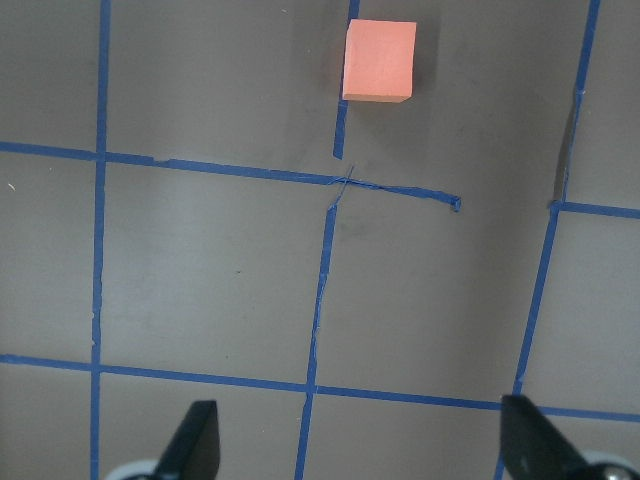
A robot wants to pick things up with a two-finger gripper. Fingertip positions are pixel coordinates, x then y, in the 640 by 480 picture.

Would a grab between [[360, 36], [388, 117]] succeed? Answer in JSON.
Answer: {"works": false, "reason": "finger_hits_object"}

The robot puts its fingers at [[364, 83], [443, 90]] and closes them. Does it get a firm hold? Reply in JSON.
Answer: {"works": false, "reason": "finger_hits_object"}

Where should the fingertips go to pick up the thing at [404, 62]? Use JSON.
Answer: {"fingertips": [[334, 61], [417, 69]]}

